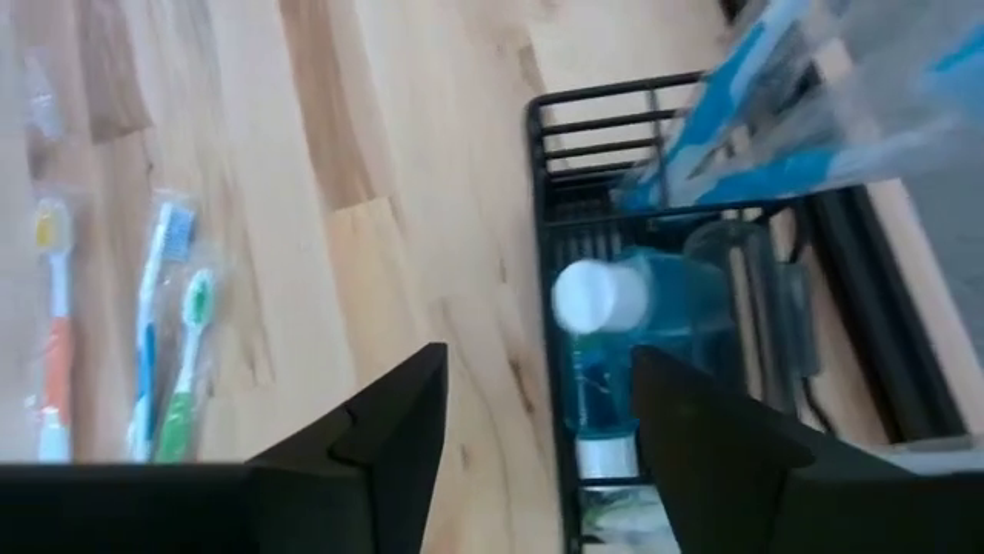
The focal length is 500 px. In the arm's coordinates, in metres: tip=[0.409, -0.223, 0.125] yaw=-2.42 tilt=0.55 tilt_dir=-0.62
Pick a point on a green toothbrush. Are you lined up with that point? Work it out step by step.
Green toothbrush: at (200, 294)
Going straight down, the gripper lands at: (552, 363)
Offset right in the picture ≈ -0.181 m
Offset up in the picture ≈ 0.034 m
Picture right, in the arm's axes = (cos(yaw), sin(yaw)) = (cos(-2.42), sin(-2.42)) = (-0.751, -0.661)
Picture up, in the arm's axes = (-sin(yaw), cos(yaw)) = (0.661, -0.751)
Move = offset right × picture right + offset up × picture up = -0.181 × (-0.751, -0.661) + 0.034 × (0.661, -0.751) = (0.158, 0.094) m
Goal = tip + move = (0.409, -0.223) + (0.158, 0.094) = (0.567, -0.129) m
Distance to move = √(0.158² + 0.094²) = 0.184 m
Lined up (within 0.02 m)? 0.184 ≥ 0.02, so no
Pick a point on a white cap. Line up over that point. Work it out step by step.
White cap: at (603, 293)
Going straight down, the gripper lands at: (552, 363)
Offset right in the picture ≈ 0.017 m
Offset up in the picture ≈ 0.021 m
Picture right, in the arm's axes = (cos(yaw), sin(yaw)) = (cos(-2.42), sin(-2.42)) = (-0.751, -0.661)
Picture up, in the arm's axes = (-sin(yaw), cos(yaw)) = (0.661, -0.751)
Move = offset right × picture right + offset up × picture up = 0.017 × (-0.751, -0.661) + 0.021 × (0.661, -0.751) = (0.001, -0.027) m
Goal = tip + move = (0.409, -0.223) + (0.001, -0.027) = (0.410, -0.250) m
Distance to move = √(0.001² + (-0.027)²) = 0.027 m
Lined up to begin with (within 0.02 m)? 0.027 ≥ 0.02, so no
